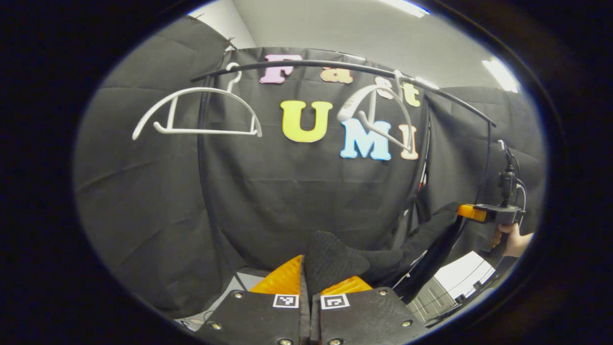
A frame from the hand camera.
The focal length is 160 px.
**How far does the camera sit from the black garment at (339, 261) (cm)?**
That's 10.1 centimetres.

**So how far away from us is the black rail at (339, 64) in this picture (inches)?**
Estimated at 9.8 inches.

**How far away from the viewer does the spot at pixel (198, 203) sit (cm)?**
About 77.3 centimetres.

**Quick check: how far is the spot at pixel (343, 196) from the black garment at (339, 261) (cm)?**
I get 93.5 centimetres.

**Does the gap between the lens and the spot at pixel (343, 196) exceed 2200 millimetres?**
no

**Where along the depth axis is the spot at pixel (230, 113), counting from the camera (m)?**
The camera is 0.848 metres from the spot at pixel (230, 113).

